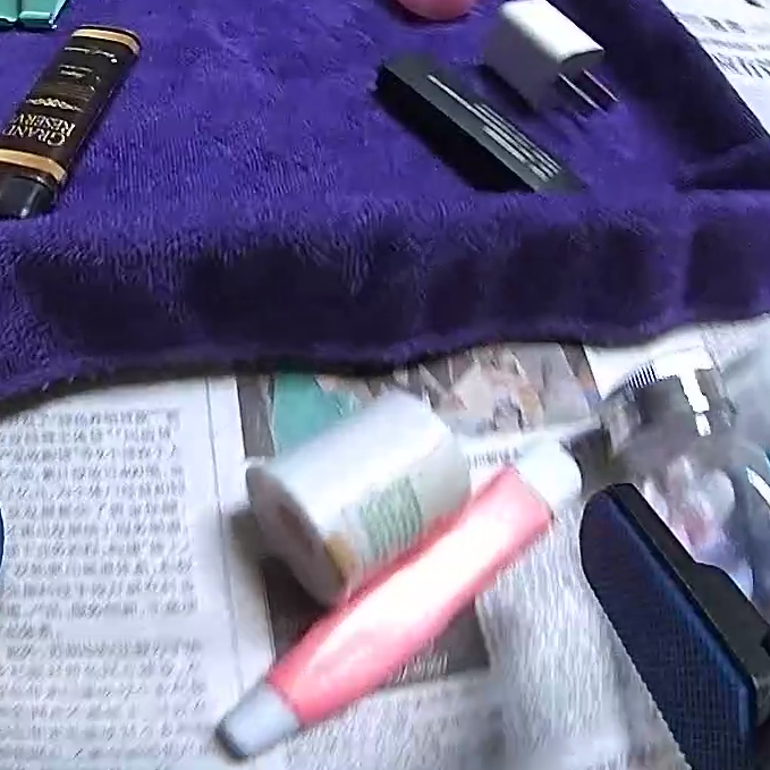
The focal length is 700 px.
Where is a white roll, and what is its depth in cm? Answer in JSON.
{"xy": [360, 507], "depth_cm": 10.8}
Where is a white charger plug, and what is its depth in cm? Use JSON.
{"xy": [543, 52], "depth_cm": 19.9}
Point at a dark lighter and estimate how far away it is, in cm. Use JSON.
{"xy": [53, 138], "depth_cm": 16.4}
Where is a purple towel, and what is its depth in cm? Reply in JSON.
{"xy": [257, 229], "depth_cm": 12.6}
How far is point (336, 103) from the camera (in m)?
0.20
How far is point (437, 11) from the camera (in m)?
0.23
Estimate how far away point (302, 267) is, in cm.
13.1
